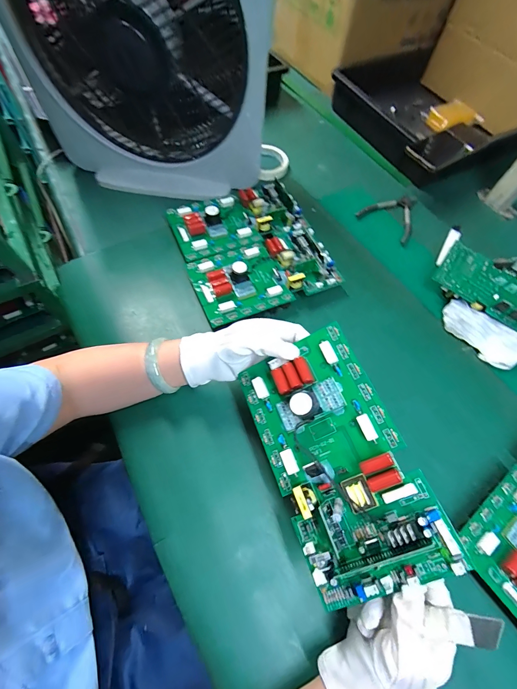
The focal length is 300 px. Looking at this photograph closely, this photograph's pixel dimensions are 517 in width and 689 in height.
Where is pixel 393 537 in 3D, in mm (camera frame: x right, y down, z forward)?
(108, 154, 242)

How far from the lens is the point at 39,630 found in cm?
25.1

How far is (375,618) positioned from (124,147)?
0.725 m

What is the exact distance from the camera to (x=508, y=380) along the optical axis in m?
0.460

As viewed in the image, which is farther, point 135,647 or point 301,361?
point 135,647

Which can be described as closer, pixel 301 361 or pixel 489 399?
pixel 301 361

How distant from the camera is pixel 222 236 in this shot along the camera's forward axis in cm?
51.3

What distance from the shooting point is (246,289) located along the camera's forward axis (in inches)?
18.21

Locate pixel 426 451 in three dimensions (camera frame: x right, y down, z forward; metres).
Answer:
(0.227, 0.145, 0.411)

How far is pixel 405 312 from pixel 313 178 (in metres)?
0.351

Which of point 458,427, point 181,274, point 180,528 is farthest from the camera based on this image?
point 181,274

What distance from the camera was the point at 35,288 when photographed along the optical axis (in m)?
0.482

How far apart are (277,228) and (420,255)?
0.269 metres

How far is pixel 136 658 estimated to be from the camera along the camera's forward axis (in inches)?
13.99

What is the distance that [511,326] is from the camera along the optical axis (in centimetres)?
46.9

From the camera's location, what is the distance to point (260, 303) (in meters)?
0.461

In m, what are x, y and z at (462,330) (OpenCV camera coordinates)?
(0.324, -0.022, 0.483)

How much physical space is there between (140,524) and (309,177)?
0.680 m

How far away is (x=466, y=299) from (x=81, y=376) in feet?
1.858

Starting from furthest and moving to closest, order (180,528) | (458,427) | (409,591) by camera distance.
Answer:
(458,427)
(180,528)
(409,591)

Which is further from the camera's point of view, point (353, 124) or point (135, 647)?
point (353, 124)

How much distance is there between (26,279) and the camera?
1.510 ft

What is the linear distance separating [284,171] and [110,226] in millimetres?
365
